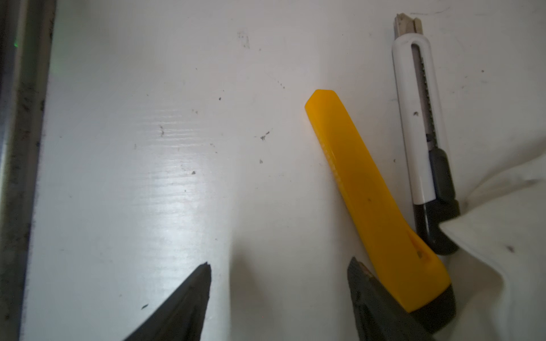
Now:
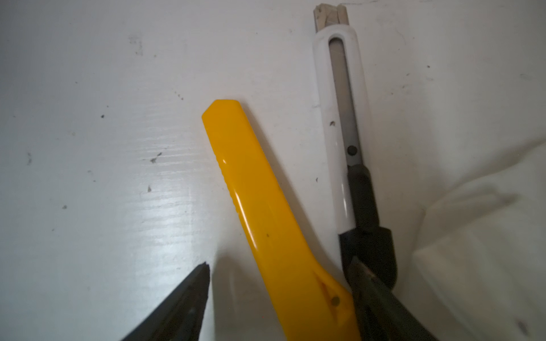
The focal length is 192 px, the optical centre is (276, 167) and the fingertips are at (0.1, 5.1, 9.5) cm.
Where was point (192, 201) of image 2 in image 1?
[295, 172]
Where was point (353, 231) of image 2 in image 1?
[432, 202]
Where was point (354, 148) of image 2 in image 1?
[429, 136]
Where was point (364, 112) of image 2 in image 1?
[437, 106]
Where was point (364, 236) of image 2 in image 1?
[442, 206]
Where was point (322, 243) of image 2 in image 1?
[401, 212]
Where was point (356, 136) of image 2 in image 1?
[431, 125]
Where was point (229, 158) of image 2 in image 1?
[329, 140]
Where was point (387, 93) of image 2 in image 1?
[449, 91]
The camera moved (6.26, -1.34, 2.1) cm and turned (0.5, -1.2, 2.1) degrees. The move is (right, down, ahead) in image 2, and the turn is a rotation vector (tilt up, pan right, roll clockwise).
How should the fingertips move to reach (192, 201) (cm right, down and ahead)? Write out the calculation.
In image 1: (295, 172)
Lens distortion: small
With the camera's turn undone = (295, 172) rotated by (-0.5, 1.2, -2.1) degrees = (299, 173)
Parallax in x = 299 - 192 = 107 px
Pixels from centre = 299 - 276 = 23 px
Depth = (focal length * move right - pixels from centre * move ahead) / parallax = (192 * 6.26 - 23 * 2.1) / 107 = (1201.92 - 48.3) / 107 = 1153.62 / 107 = 10.8 cm
Right of the camera = (x - centre x) * depth / focal length = (192 - 276) * 10.8 / 192 = -4.7 cm
Down from the camera = (y - centre y) * depth / focal length = (201 - 167) * 10.8 / 192 = 1.9 cm
From the fingertips = (right, down, depth) - fingertips = (-4.7, 1.9, 10.8) - (0.1, 5.1, 9.5) = (-4.8, -3.2, 1.3) cm
Between the fingers? no
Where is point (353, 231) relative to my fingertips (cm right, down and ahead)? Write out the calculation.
In image 1: (432, 202)
Lens distortion: small
With the camera's turn undone = (432, 202) rotated by (-0.5, 1.2, -2.1) degrees = (440, 198)
Parallax in x = 440 - 353 = 87 px
Pixels from centre = 440 - 276 = 164 px
Depth = (focal length * move right - pixels from centre * move ahead) / parallax = (192 * 6.26 - 164 * 2.1) / 87 = (1201.92 - 344.4) / 87 = 857.52 / 87 = 9.9 cm
Right of the camera ≈ 3.9 cm
Down from the camera ≈ 3.1 cm
From the fingertips = (right, down, depth) - fingertips = (3.9, 3.1, 9.9) - (0.1, 5.1, 9.5) = (3.8, -2.0, 0.4) cm
Between the fingers? maybe
